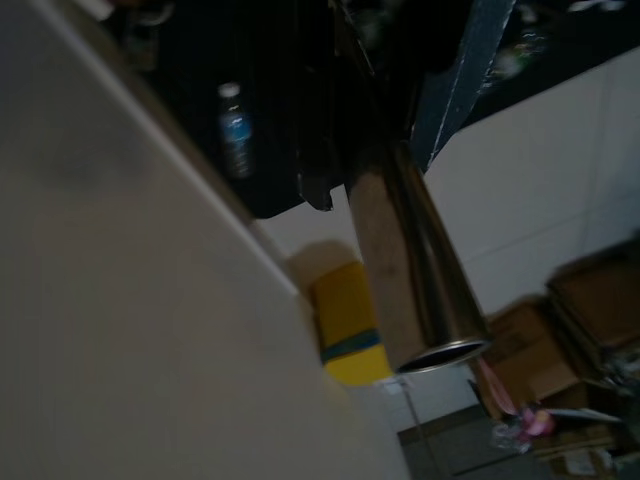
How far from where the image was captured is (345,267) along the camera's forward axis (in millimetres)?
973

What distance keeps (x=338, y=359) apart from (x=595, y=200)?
767mm

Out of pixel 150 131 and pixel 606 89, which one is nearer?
pixel 150 131

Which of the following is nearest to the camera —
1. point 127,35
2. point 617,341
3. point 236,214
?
point 127,35

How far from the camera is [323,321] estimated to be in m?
0.920

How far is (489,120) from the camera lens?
2.539ft

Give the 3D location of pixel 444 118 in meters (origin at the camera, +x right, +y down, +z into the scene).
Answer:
(0.022, -0.024, 0.072)

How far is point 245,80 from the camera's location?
1.962 ft

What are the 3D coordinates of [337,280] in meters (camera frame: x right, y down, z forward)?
(0.037, 0.078, 0.963)

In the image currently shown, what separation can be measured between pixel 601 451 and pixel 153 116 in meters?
1.497

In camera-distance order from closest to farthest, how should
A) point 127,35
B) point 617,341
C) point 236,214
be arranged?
point 127,35, point 236,214, point 617,341

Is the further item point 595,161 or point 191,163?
point 595,161

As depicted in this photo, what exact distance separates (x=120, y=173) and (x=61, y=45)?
16.5 centimetres

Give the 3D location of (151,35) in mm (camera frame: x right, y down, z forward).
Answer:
(-232, -290, 533)

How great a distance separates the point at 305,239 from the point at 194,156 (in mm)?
320

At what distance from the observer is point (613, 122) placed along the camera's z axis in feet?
2.776

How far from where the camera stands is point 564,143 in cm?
85.7

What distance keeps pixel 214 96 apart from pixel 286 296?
0.437 m

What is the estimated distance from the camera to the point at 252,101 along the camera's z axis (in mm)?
626

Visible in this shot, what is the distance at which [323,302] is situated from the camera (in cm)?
94.9

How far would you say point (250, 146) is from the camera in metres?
0.674

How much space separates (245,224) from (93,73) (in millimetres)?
357

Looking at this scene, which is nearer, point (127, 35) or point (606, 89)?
point (127, 35)
